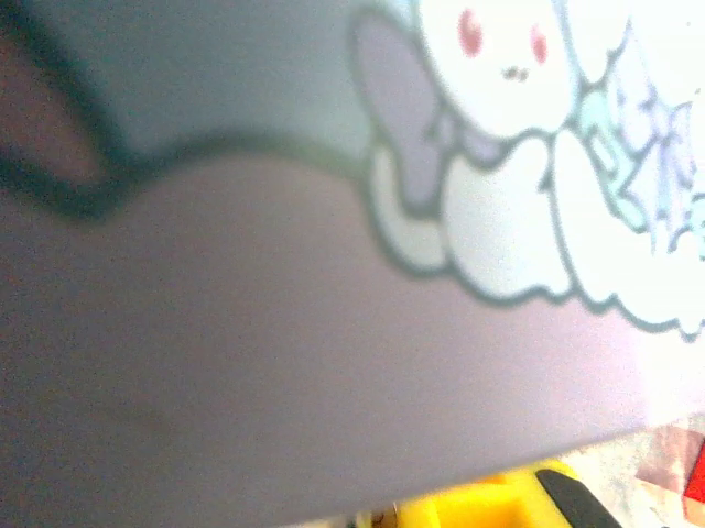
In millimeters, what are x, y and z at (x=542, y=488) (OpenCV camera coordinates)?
(25, 31, 58)

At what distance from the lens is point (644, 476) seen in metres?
0.250

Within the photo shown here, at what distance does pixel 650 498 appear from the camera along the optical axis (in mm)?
259

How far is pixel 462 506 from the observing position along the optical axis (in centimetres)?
5.8

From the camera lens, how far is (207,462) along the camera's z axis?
0.021 metres

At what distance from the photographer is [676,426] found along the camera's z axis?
0.285 m

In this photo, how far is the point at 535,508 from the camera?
55 millimetres

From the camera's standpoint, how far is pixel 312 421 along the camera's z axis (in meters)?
0.023

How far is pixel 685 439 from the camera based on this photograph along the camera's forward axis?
298mm

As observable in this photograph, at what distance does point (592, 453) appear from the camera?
0.204m
